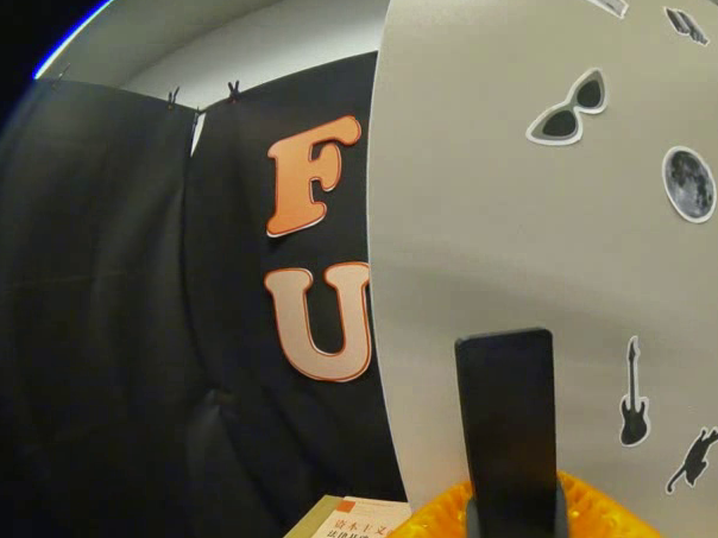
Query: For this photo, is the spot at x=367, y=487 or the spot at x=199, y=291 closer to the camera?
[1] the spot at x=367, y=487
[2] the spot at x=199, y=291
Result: [1]
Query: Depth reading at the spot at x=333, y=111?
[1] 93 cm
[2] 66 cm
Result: [1]
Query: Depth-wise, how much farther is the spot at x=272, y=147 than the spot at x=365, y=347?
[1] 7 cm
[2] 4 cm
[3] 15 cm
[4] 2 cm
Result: [3]
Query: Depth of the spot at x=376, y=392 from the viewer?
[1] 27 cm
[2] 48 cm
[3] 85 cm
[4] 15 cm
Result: [3]
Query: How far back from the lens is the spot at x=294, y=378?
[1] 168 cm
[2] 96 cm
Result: [2]
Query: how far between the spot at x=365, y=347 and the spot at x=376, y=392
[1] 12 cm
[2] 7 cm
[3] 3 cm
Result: [1]
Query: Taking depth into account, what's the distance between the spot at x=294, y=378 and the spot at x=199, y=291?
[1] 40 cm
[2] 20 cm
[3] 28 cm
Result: [1]
